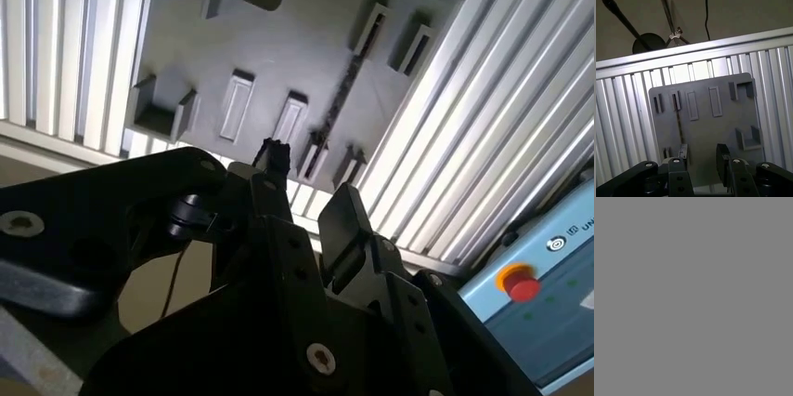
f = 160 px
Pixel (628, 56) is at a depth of 32.3 cm.
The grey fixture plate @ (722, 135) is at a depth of 32.8 cm.
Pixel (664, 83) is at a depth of 32.8 cm.
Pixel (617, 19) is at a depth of 106.9 cm.
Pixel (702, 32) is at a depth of 109.2 cm.
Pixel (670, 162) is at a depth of 11.0 cm.
